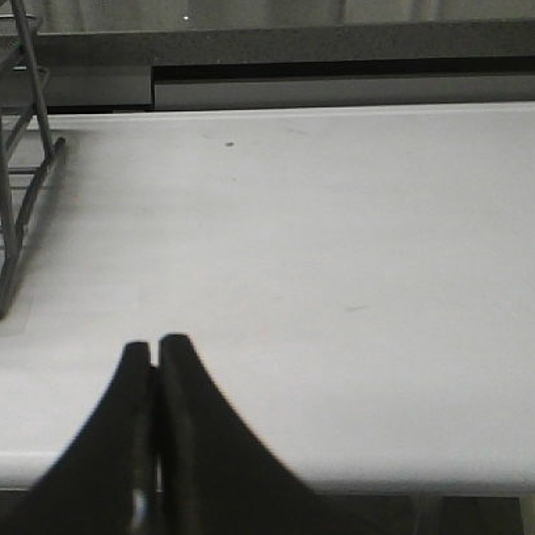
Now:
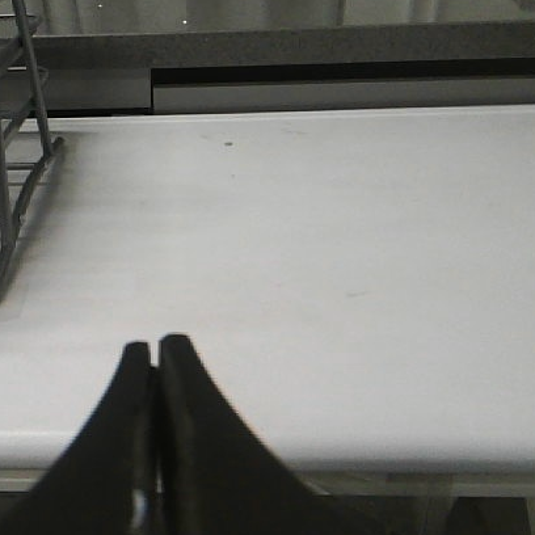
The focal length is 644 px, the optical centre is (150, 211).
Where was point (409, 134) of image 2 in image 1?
[410, 133]
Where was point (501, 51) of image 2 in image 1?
[503, 48]
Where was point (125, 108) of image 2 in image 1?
[126, 104]
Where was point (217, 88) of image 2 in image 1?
[218, 84]
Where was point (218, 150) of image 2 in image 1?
[219, 150]
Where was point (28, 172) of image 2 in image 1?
[30, 177]
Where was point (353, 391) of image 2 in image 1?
[349, 411]
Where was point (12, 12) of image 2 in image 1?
[12, 15]
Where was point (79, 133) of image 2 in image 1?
[80, 131]
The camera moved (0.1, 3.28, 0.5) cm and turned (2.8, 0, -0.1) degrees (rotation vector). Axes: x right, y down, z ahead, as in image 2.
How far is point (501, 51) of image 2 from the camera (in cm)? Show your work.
Same point in image 1: (503, 48)
Lens distortion: small
Corrected for the turn = (503, 48) rotated by (-2.8, 0, 0.1) degrees = (499, 82)
Disparity in y = 82 − 51 = 31 px
Pixels from centre = 82 − 211 = -129 px
Depth = (focal length × move down − pixels from centre × move ahead) / disparity = (644 × 3.28 − (-129) × 0.5) / 31 = (2112.32 − (-64.5)) / 31 = 2176.82 / 31 = 70.2 cm
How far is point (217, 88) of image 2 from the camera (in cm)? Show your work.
Same point in image 1: (218, 84)
Lens distortion: small
Corrected for the turn = (218, 84) rotated by (-2.8, 0, 0.1) degrees = (218, 117)
Disparity in y = 117 − 88 = 29 px
Pixels from centre = 117 − 211 = -94 px
Depth = (focal length × move down − pixels from centre × move ahead) / disparity = (644 × 3.28 − (-94) × 0.5) / 29 = (2112.32 − (-47)) / 29 = 2159.32 / 29 = 74.5 cm
